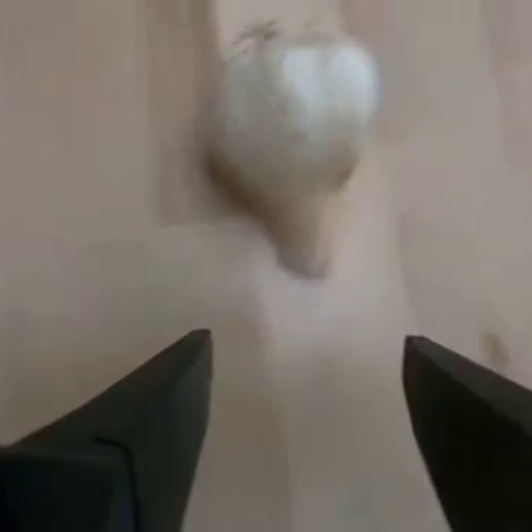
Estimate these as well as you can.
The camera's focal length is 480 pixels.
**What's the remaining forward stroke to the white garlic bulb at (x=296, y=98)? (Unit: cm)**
2.4

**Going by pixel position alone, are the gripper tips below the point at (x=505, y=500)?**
no

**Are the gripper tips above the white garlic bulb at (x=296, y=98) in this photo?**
no

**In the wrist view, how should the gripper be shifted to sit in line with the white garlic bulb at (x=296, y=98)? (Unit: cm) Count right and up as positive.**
(-0.4, +5.4)

